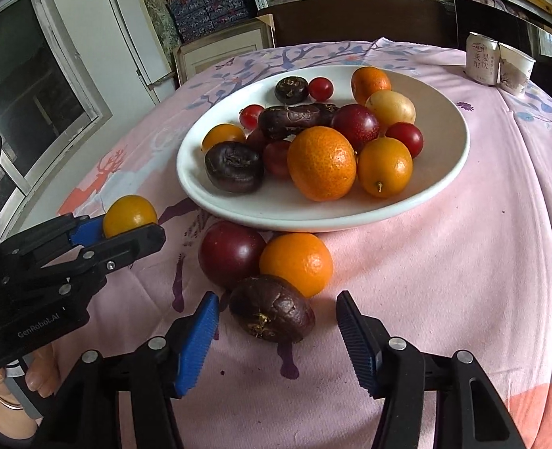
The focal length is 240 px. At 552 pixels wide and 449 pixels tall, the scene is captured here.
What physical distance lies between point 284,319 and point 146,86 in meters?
1.543

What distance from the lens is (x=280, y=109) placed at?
150 millimetres

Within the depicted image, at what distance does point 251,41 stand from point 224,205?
4.040ft

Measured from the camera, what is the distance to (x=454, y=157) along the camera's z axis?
4.83 inches

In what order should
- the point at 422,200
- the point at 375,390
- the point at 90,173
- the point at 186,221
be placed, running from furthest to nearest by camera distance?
the point at 90,173, the point at 186,221, the point at 422,200, the point at 375,390

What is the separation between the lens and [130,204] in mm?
130

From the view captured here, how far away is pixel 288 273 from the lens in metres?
0.112

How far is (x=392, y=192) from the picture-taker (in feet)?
0.429

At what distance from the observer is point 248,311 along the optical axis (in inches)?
3.99

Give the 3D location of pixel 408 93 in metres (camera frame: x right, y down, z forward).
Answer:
(0.138, -0.139, 0.204)

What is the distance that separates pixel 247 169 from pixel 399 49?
1.614 feet

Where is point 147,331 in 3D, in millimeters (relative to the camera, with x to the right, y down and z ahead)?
(-89, 73, 140)

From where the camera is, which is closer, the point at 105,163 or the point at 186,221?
the point at 186,221

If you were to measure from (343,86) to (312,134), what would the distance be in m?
0.177

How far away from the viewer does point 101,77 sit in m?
0.862

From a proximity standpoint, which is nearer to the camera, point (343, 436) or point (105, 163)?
point (343, 436)

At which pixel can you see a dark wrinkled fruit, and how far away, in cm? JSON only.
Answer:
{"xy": [272, 309], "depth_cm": 9.9}

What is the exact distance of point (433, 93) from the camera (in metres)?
0.178
